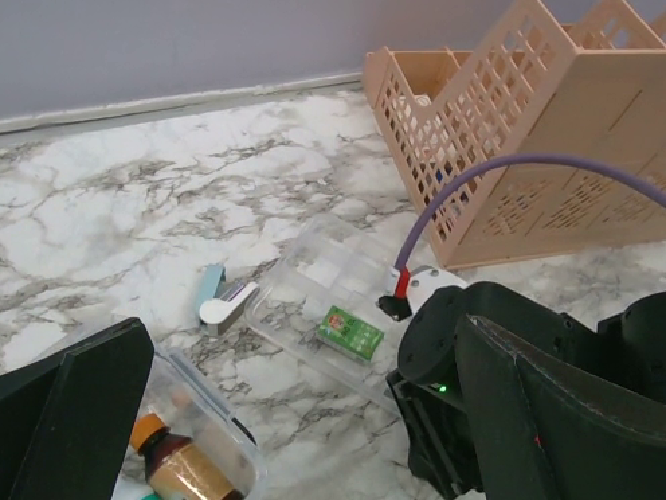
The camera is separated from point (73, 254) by 20 in.
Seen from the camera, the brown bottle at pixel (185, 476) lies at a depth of 15 in.
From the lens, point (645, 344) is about 10 in away.
